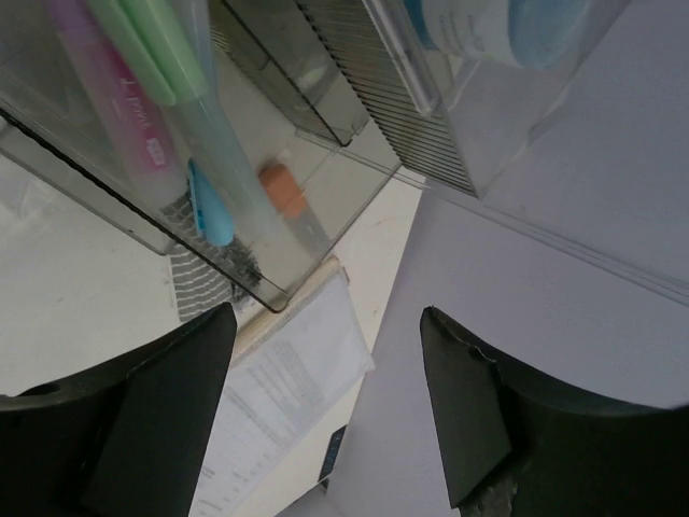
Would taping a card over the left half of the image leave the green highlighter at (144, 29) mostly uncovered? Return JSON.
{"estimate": "no"}

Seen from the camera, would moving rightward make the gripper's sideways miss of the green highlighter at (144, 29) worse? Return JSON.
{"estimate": "yes"}

